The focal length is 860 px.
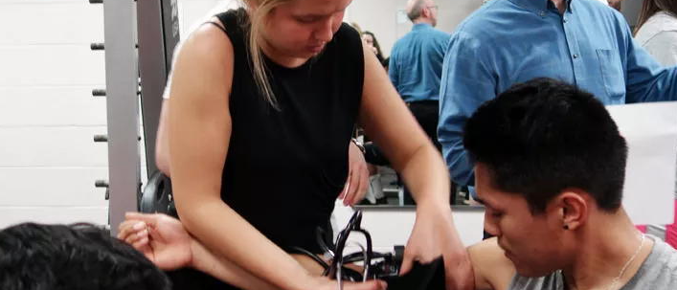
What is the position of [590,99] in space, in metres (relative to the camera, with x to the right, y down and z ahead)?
(0.32, -0.06, 1.13)

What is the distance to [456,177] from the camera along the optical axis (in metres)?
1.83

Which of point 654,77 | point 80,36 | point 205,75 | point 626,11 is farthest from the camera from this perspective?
point 80,36

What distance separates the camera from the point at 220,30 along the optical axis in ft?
3.83

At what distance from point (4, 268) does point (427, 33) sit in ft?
12.6

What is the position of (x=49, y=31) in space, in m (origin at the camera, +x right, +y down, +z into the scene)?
(-1.38, -0.54, 4.01)

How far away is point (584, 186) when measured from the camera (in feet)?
3.64

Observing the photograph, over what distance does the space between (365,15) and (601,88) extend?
6.62m

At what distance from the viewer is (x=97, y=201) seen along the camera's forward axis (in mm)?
4134

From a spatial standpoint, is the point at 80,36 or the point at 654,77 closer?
the point at 654,77

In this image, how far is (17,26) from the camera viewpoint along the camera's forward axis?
13.1ft

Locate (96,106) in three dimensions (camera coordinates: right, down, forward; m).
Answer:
(-1.17, -0.19, 4.08)

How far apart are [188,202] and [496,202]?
0.41m

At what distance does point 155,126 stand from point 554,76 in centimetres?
123

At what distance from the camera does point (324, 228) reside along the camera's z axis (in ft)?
4.40

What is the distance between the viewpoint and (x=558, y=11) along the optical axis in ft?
5.89

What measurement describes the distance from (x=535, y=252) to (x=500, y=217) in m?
0.06

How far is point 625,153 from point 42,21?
341 cm

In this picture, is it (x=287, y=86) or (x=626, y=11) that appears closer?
(x=287, y=86)

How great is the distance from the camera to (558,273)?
4.02 feet

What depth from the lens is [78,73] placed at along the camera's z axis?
4.04 m

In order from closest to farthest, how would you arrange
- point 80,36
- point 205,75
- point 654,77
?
point 205,75 → point 654,77 → point 80,36
